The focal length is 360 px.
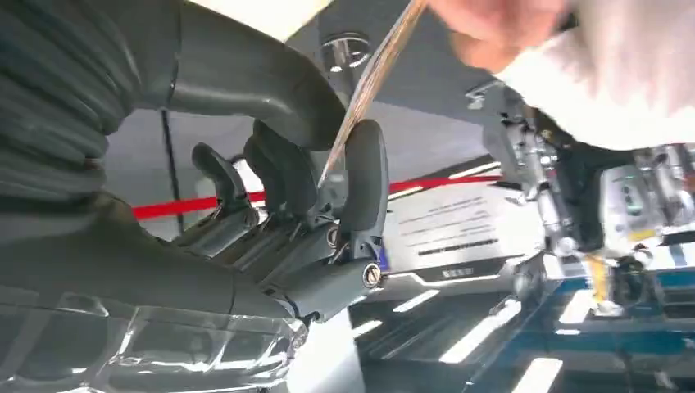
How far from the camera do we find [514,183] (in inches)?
129.16
